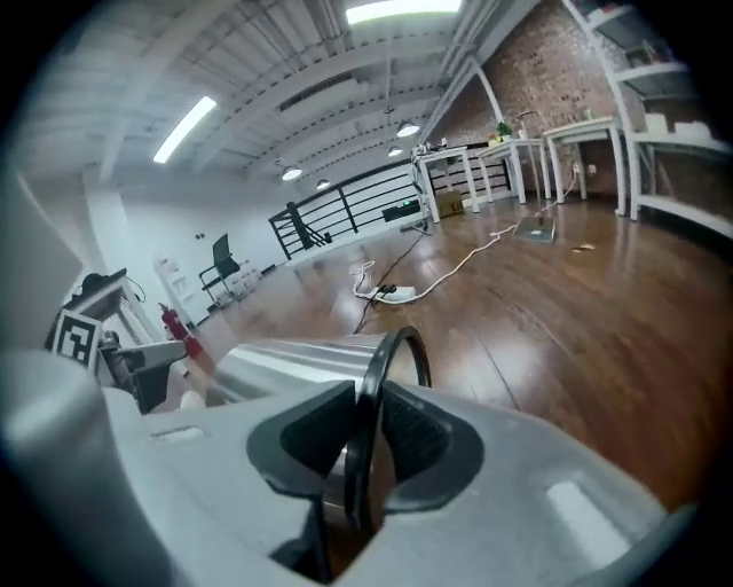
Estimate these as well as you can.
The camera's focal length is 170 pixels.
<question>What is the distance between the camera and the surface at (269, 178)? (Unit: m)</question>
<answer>4.49 m</answer>
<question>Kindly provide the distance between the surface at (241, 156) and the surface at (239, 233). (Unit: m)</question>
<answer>1.88 m</answer>
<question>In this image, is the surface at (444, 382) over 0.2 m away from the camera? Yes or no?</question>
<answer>Yes</answer>
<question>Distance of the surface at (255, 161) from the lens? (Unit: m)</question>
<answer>3.32 m</answer>
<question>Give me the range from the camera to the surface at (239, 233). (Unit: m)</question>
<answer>3.32 m</answer>
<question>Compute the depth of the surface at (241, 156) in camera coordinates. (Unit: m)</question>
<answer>2.83 m</answer>
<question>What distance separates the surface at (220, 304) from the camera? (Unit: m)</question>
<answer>2.37 m</answer>
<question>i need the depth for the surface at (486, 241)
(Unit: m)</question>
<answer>0.87 m</answer>
